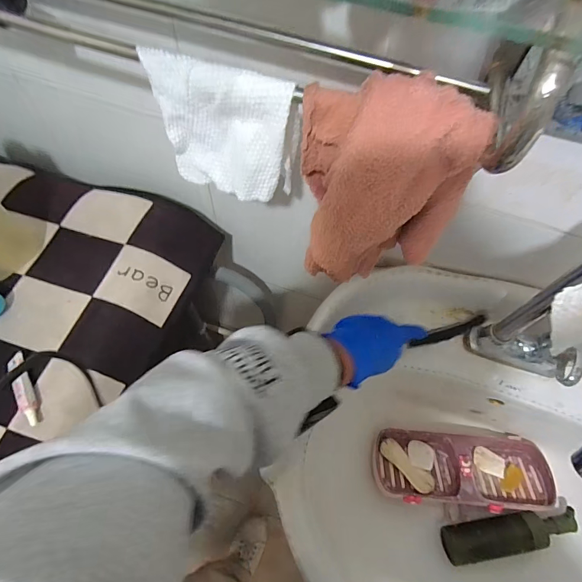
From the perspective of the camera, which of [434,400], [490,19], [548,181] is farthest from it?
[434,400]

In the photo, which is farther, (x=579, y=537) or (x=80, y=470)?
(x=579, y=537)

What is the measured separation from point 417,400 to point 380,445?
0.092 m

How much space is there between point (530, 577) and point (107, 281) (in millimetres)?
669

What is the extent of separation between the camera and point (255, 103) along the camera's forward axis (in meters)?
0.264

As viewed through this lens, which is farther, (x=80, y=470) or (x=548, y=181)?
(x=548, y=181)

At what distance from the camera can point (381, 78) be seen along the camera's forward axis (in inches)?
9.15

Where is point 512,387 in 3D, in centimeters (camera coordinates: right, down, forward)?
(29.5, 12.9, 48.4)

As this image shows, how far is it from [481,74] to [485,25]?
3.3 cm

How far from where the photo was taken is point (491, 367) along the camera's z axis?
50.1 cm

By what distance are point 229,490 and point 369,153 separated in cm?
104.5

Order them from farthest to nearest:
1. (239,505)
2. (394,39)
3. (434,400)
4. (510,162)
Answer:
(239,505) → (434,400) → (394,39) → (510,162)

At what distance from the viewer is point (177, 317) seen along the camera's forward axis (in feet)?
1.640

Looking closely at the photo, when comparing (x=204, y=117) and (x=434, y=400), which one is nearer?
(x=204, y=117)

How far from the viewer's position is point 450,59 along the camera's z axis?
271mm

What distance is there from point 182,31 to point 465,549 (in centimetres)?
70.0

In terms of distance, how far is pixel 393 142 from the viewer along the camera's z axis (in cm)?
23.2

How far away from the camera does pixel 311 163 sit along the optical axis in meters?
0.294

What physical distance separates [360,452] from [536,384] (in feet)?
0.833

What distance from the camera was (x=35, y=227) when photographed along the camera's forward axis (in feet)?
1.553

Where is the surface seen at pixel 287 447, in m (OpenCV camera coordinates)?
(-0.004, 0.198, 0.460)

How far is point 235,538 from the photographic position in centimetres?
98.0

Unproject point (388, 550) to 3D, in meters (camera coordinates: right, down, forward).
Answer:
(0.130, 0.345, 0.482)
